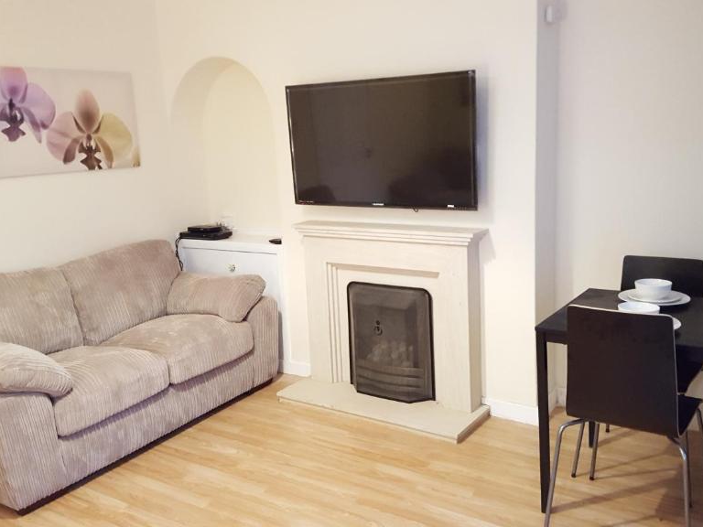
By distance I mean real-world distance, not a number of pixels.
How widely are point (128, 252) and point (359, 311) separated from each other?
1472 millimetres

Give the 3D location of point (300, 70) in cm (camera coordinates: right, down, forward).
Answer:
(-29, -111, 394)

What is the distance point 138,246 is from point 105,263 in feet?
0.90

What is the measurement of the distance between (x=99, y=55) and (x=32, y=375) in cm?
223

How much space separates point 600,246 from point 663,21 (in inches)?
43.3

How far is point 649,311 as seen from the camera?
2603 millimetres

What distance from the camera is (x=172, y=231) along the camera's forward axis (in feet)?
15.5

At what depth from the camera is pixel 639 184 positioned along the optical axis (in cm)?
334

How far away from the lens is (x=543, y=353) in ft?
8.52

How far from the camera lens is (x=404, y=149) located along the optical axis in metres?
3.56

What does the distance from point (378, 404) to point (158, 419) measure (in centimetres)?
118

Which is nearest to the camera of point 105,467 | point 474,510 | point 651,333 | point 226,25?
point 651,333

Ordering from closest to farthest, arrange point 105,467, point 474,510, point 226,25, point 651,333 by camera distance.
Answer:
point 651,333, point 474,510, point 105,467, point 226,25

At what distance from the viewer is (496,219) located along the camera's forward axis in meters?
3.46

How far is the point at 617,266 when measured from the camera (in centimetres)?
346

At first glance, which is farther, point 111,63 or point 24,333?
point 111,63

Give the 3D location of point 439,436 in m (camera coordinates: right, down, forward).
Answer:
(0.44, 0.87, 3.42)

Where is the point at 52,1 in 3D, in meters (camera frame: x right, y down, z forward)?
(-1.73, -1.52, 3.94)

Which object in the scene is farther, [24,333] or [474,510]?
[24,333]

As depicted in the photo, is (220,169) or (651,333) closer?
(651,333)

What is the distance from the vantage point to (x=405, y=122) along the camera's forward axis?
3.51 m

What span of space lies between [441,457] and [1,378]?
197 centimetres

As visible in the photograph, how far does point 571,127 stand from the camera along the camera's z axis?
3.47 m
